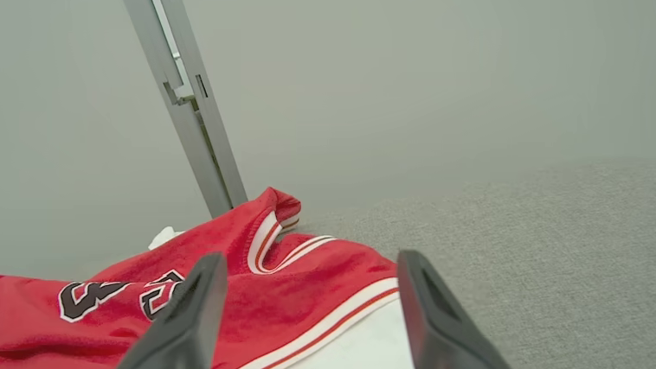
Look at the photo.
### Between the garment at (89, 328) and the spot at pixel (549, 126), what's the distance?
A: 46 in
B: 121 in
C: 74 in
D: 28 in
D

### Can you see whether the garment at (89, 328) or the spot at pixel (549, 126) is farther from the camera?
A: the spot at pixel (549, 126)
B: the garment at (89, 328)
A

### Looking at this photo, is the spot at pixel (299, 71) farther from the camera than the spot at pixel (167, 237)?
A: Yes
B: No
A

